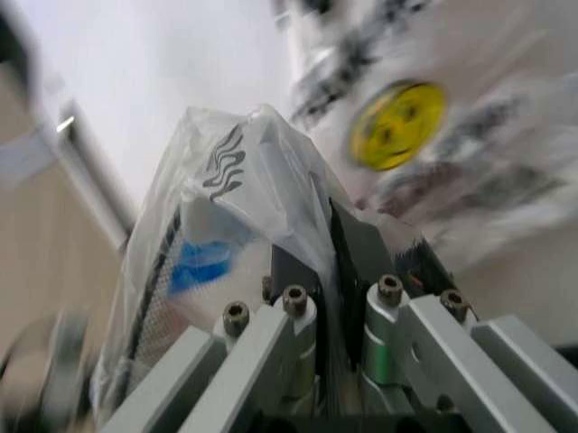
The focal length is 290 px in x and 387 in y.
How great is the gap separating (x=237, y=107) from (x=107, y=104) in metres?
0.45

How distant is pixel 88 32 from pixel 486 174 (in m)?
0.83

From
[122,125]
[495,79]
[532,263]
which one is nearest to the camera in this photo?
[495,79]

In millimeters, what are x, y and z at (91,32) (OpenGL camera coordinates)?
(-451, 323, -677)

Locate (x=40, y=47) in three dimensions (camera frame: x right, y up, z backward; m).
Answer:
(-0.685, 0.356, -0.815)

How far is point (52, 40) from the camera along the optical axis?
77.1cm

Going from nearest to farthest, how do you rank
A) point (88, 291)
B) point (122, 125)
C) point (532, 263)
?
point (532, 263)
point (122, 125)
point (88, 291)

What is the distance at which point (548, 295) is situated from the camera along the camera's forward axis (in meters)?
0.36

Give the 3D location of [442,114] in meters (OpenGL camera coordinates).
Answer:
(0.186, 0.092, -0.348)

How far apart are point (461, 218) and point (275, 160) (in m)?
0.32

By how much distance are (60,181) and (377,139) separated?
221.8cm

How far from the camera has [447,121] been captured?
34.7cm

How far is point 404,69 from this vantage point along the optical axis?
35.3 cm

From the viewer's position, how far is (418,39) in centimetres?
33.2

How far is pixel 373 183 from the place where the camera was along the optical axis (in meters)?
0.39

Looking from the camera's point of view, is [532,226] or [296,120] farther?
[296,120]

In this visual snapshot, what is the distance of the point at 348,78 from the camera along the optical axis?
0.38 metres

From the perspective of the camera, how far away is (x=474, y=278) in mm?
384

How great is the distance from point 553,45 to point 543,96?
0.04 meters

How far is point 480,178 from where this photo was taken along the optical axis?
342mm

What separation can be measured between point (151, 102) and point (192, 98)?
0.466ft

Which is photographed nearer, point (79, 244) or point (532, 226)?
point (532, 226)

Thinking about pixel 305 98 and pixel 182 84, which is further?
pixel 182 84
